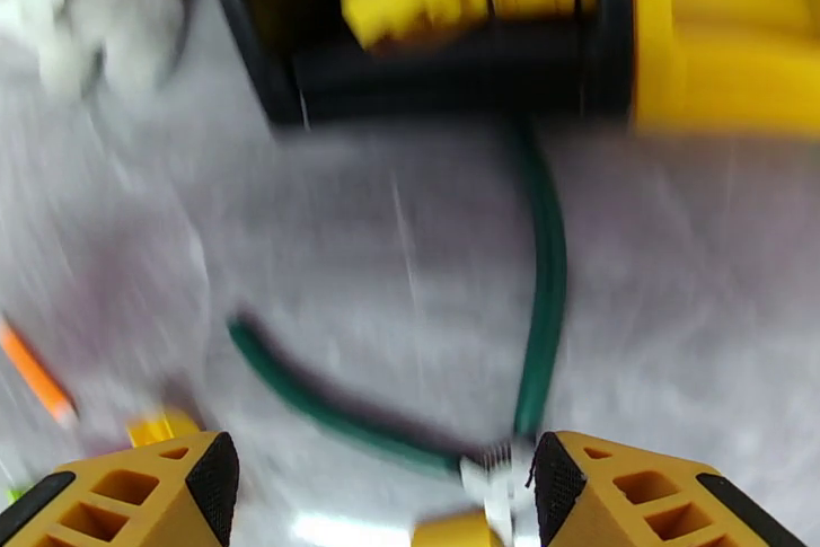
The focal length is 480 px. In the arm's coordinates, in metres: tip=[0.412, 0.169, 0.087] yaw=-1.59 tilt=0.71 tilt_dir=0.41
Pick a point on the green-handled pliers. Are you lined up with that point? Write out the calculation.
Green-handled pliers: at (544, 296)
Going straight down, the gripper lands at: (459, 390)
Offset right in the image ~ 0.030 m
Offset up in the image ~ 0.034 m
Image right, in the arm's axes = (cos(yaw), sin(yaw)) = (cos(-1.59), sin(-1.59)) = (-0.019, -1.000)
Image up, in the arm's axes = (-sin(yaw), cos(yaw)) = (1.000, -0.019)
Move = offset right * image right + offset up * image up = 0.030 * (-0.019, -1.000) + 0.034 * (1.000, -0.019) = (0.033, -0.031) m
Target = tip + move = (0.412, 0.169) + (0.033, -0.031) = (0.445, 0.138) m
Distance to move = sqrt(0.033**2 + (-0.031)**2) = 0.045 m
Lined up (within 0.02 m)? 0.045 >= 0.02, so no
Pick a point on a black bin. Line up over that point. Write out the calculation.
Black bin: at (435, 76)
Going straight down, the gripper lands at: (459, 390)
Offset right in the image ~ 0.003 m
Offset up in the image ~ 0.099 m
Image right, in the arm's axes = (cos(yaw), sin(yaw)) = (cos(-1.59), sin(-1.59)) = (-0.019, -1.000)
Image up, in the arm's axes = (-sin(yaw), cos(yaw)) = (1.000, -0.019)
Move = offset right * image right + offset up * image up = 0.003 * (-0.019, -1.000) + 0.099 * (1.000, -0.019) = (0.099, -0.005) m
Target = tip + move = (0.412, 0.169) + (0.099, -0.005) = (0.511, 0.164) m
Distance to move = sqrt(0.099**2 + (-0.005)**2) = 0.099 m
Already lined up (within 0.02 m)? 0.099 >= 0.02, so no
